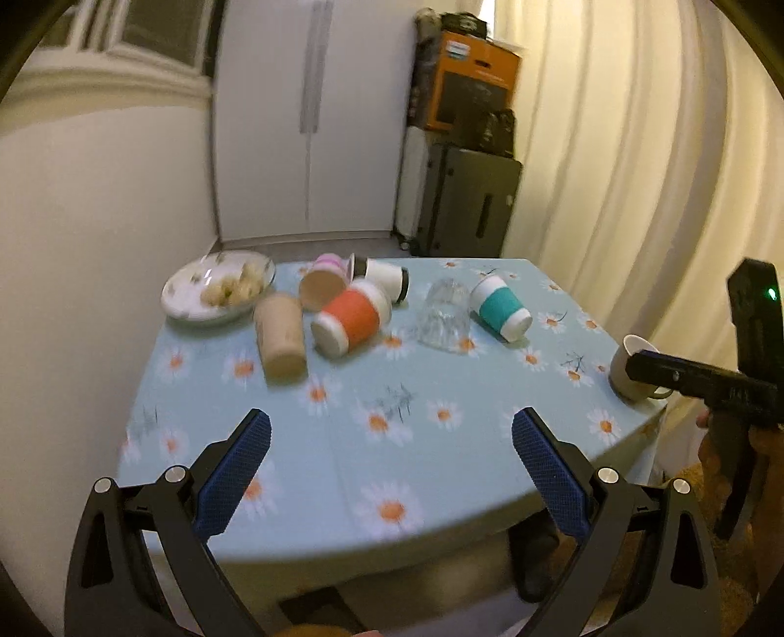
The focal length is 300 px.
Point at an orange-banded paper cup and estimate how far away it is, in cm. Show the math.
Location: (360, 310)
Endpoints: (319, 349), (383, 291)
Size in pixels = √((383 − 319)² + (349 − 291)²) = 86 px
Real size ≈ 11.2 cm
Distance from the camera = focal length × real size ÷ size in pixels = 300 × 11.2 ÷ 86 = 39.1 cm
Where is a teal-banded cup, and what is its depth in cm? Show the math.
Location: (494, 302)
Endpoints: (477, 284), (525, 332)
Size in pixels = √((525 − 477)² + (332 − 284)²) = 68 px
Real size ≈ 10.2 cm
Distance from the camera = focal length × real size ÷ size in pixels = 300 × 10.2 ÷ 68 = 45.0 cm
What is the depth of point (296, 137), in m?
1.26
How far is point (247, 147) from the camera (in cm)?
120.4
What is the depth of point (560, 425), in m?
0.32
